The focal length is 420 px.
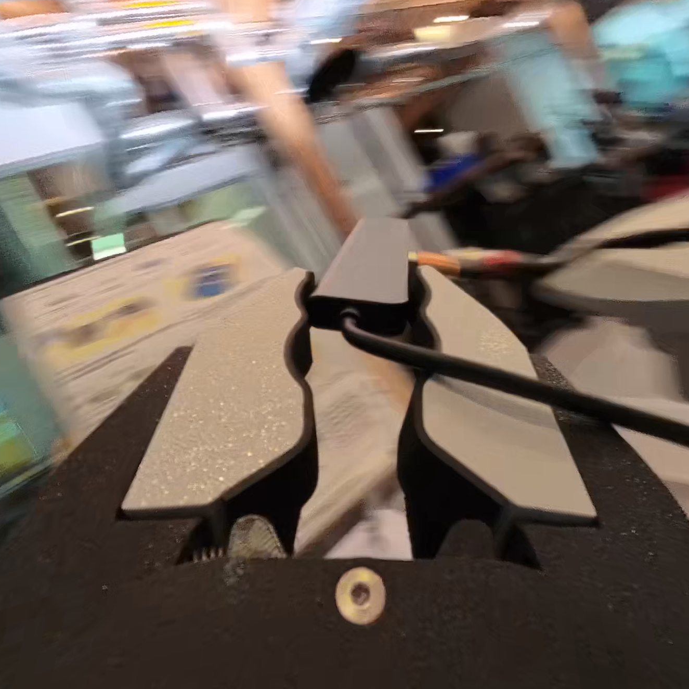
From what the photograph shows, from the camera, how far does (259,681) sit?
0.155 ft

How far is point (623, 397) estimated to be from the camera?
21.72 inches

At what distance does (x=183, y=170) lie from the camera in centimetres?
393.0

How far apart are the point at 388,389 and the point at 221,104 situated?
129.34 inches

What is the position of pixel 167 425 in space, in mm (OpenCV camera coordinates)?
(-31, 13, 78)

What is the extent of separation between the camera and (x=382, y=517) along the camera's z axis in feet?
2.080

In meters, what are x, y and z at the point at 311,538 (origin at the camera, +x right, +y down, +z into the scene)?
(-0.028, 0.180, 0.424)

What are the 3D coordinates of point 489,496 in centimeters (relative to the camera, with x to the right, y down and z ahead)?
(2.3, 2.3, 6.6)

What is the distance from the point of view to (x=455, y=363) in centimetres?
8.5

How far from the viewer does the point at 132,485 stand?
6.9cm

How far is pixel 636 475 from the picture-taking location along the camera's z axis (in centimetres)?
6.8

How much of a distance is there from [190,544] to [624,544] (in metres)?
0.061

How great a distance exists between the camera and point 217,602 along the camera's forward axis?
53mm

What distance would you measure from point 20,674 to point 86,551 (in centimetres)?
1.3

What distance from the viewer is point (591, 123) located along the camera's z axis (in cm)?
419.8
